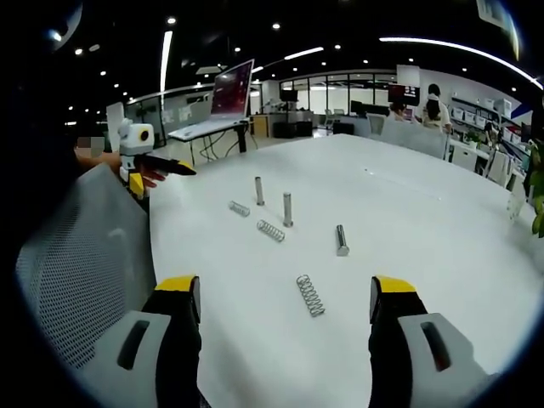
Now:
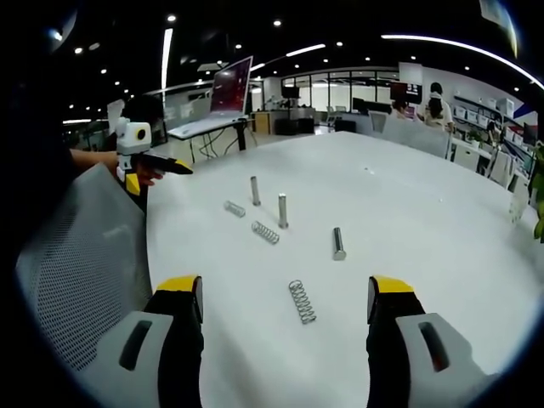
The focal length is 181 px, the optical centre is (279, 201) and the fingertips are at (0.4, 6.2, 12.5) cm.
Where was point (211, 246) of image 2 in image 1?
[216, 245]
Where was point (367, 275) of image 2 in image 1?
[370, 276]
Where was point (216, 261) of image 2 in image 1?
[220, 261]
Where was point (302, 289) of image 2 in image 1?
[309, 283]
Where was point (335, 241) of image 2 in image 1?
[338, 237]
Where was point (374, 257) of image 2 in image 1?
[375, 254]
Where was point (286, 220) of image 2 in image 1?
[290, 218]
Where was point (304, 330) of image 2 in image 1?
[310, 325]
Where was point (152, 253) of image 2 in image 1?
[156, 254]
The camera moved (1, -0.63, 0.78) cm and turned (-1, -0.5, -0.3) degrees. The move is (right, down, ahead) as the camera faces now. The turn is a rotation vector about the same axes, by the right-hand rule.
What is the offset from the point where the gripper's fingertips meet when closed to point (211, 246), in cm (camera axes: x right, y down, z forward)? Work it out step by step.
Same point in image 1: (216, 245)
Lens distortion: small
Without the rotation = (216, 245) rotated by (1, 0.5, 0.3) degrees = (218, 241)
Disparity in x = 218 - 211 = 7 px, too small to triangulate
Estimated depth ≈ 26.2 cm
Right of the camera ≈ -10.6 cm
Down from the camera ≈ 7.0 cm
From the fingertips = (right, down, depth) - fingertips = (-10.6, 7.0, 26.2) - (0.4, 6.2, 12.5) = (-11.0, 0.8, 13.7) cm
Would the fingertips close on that exact spot? no
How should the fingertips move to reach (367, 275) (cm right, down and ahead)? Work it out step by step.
Same point in image 1: (370, 276)
Lens distortion: too large to triangulate
Estimated depth ≈ 19.5 cm
Right of the camera ≈ 11.1 cm
Down from the camera ≈ 9.4 cm
From the fingertips = (right, down, depth) - fingertips = (11.1, 9.4, 19.5) - (0.4, 6.2, 12.5) = (10.7, 3.2, 7.0) cm
Would the fingertips close on that exact spot? no
